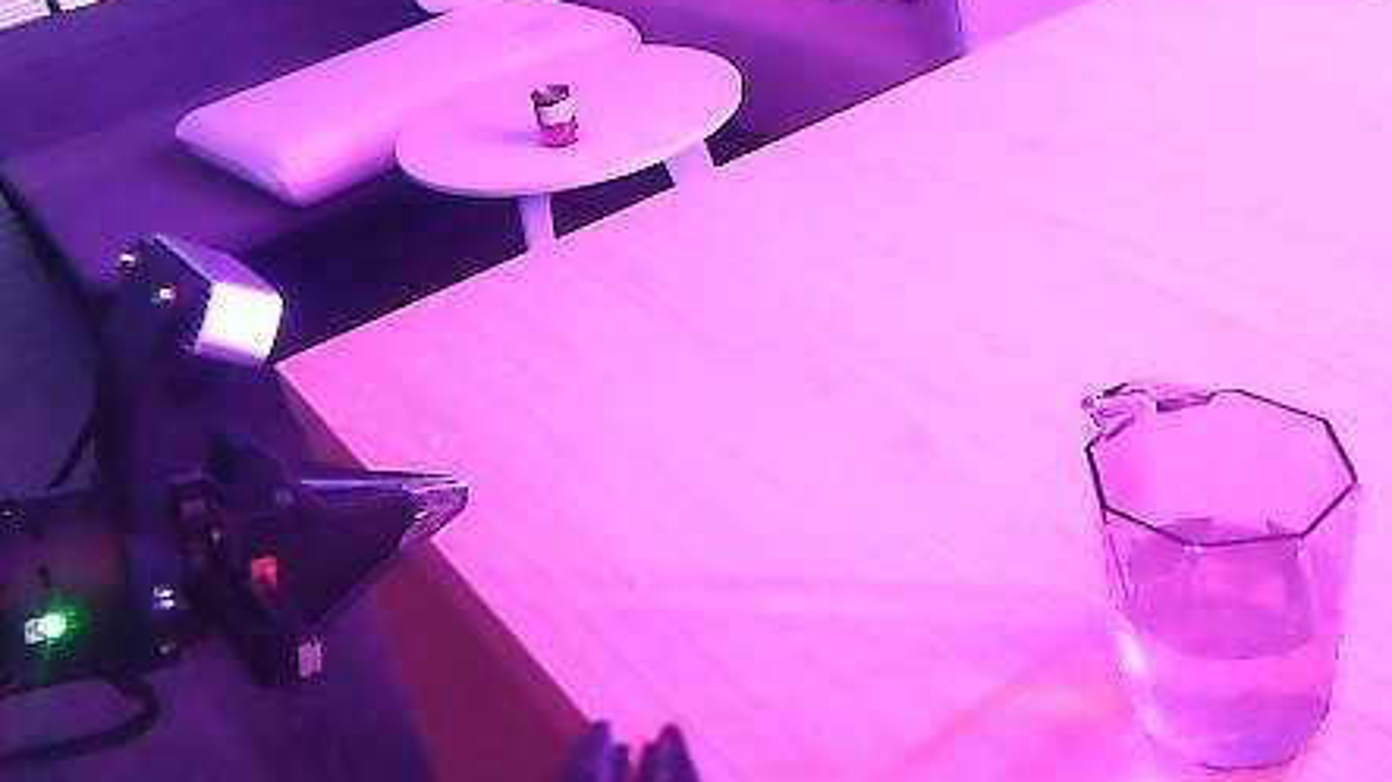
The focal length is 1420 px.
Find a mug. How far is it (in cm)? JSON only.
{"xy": [1223, 579], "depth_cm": 42.0}
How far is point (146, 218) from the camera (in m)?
2.119
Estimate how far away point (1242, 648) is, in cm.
43.5
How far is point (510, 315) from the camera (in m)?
0.823
